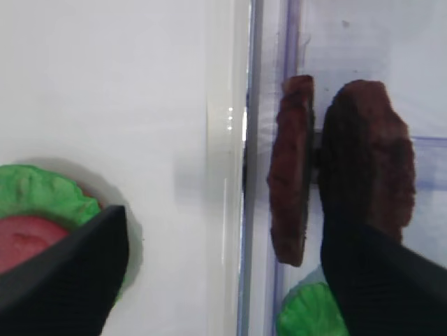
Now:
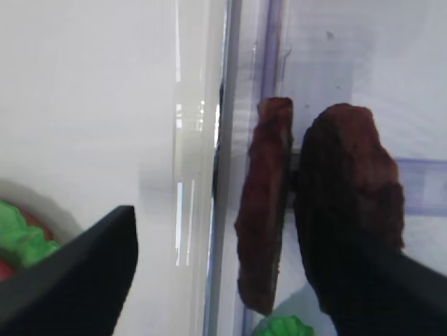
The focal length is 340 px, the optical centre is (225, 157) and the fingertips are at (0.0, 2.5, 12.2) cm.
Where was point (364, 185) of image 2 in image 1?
[379, 140]
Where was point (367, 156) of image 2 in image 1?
[380, 118]
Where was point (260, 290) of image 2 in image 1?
[290, 235]
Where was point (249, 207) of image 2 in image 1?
[279, 162]
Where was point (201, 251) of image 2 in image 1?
[233, 236]
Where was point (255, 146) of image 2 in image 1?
[282, 114]
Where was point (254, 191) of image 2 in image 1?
[283, 149]
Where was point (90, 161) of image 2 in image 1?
[133, 143]
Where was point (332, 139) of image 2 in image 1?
[349, 109]
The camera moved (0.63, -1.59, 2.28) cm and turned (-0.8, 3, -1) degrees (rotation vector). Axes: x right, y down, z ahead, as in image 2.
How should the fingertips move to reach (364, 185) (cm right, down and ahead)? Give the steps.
Match in image 1: (379, 140)
Lens distortion: small
With the camera's turn undone = (379, 140) rotated by (0.8, -3, 1) degrees = (358, 138)
Parallax in y = 138 − 185 = -47 px
Pixels from centre = 138 − 157 = -19 px
Depth = (focal length × move down − pixels from centre × move ahead) ÷ parallax = (340 × (-1.59) − (-19) × 2.28) ÷ (-47) = (-540.6 − (-43.32)) ÷ (-47) = -497.28 ÷ (-47) = 10.6 cm
Right of the camera = (x − centre x) × depth ÷ focal length = (364 − 225) × 10.6 ÷ 340 = 4.3 cm
Down from the camera = (y − centre y) × depth ÷ focal length = (185 − 157) × 10.6 ÷ 340 = 0.9 cm
Offset = (right, down, depth) − fingertips = (4.3, 0.9, 10.6) − (0.0, 2.5, 12.2) = (4.3, -1.6, -1.6) cm
Between the fingers? no
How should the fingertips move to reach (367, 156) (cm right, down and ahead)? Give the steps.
Match in image 1: (380, 118)
Lens distortion: small
With the camera's turn undone = (380, 118) rotated by (0.8, -3, 1) degrees = (360, 117)
Parallax in y = 117 − 156 = -39 px
Pixels from centre = 117 − 157 = -40 px
Depth = (focal length × move down − pixels from centre × move ahead) ÷ parallax = (340 × (-1.59) − (-40) × 2.28) ÷ (-39) = (-540.6 − (-91.2)) ÷ (-39) = -449.4 ÷ (-39) = 11.5 cm
Right of the camera = (x − centre x) × depth ÷ focal length = (367 − 225) × 11.5 ÷ 340 = 4.8 cm
Down from the camera = (y − centre y) × depth ÷ focal length = (156 − 157) × 11.5 ÷ 340 = 0.0 cm
Offset = (right, down, depth) − fingertips = (4.8, 0.0, 11.5) − (0.0, 2.5, 12.2) = (4.8, -2.5, -0.7) cm
Between the fingers? no
